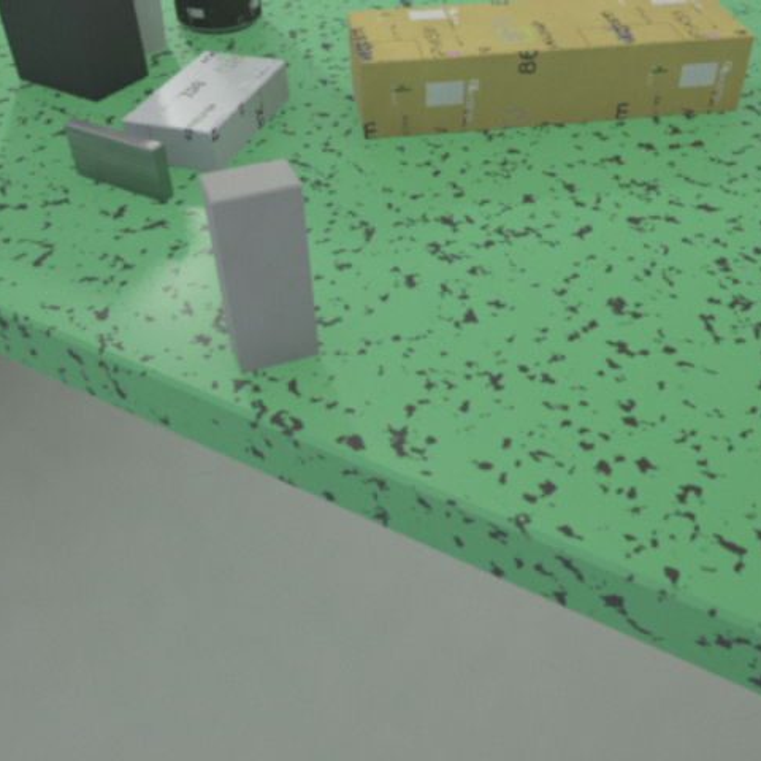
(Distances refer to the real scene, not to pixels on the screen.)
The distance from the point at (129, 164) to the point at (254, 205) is 15.2 centimeters.
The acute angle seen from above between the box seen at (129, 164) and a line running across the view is 31°.
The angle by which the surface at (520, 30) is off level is 0°.
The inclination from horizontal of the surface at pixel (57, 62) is 90°.
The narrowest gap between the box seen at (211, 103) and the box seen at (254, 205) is 12.6 centimeters.
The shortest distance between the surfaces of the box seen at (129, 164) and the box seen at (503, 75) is 10.0 centimeters.
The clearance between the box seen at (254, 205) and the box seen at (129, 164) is 10.9 centimeters.
